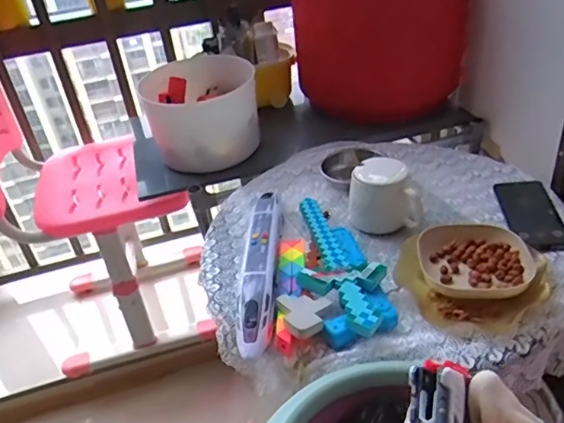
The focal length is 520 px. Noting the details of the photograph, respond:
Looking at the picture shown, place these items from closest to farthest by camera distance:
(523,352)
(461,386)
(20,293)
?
(461,386)
(523,352)
(20,293)

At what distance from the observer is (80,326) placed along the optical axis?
1.72 m

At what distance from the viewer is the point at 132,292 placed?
115.8 centimetres

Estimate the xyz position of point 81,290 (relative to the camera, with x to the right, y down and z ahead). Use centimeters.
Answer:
(-59.0, 23.2, 152.3)

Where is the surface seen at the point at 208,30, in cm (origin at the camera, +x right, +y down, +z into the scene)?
(-18.3, -45.0, 128.1)

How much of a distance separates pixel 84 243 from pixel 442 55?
1.12m

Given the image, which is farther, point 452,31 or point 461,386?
point 452,31

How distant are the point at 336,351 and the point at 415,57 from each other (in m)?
0.67

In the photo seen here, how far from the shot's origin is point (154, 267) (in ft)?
5.07

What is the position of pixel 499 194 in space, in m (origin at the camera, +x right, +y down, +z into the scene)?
(0.354, -0.028, 0.841)

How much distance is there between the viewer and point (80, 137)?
4.372 feet

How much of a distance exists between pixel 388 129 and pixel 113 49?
0.69 m

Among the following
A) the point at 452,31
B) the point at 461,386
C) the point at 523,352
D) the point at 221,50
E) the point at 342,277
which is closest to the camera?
the point at 461,386

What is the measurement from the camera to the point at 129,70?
50.79 inches

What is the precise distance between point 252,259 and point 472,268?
0.30 metres

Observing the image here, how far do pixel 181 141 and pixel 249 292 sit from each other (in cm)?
46.8

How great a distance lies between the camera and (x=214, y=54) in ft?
3.84

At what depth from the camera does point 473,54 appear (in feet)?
3.51

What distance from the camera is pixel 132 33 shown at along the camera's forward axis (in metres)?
1.28

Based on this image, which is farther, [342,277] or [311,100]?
[311,100]

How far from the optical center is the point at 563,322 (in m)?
0.62

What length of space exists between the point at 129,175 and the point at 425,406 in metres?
0.99

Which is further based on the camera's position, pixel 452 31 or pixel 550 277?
pixel 452 31
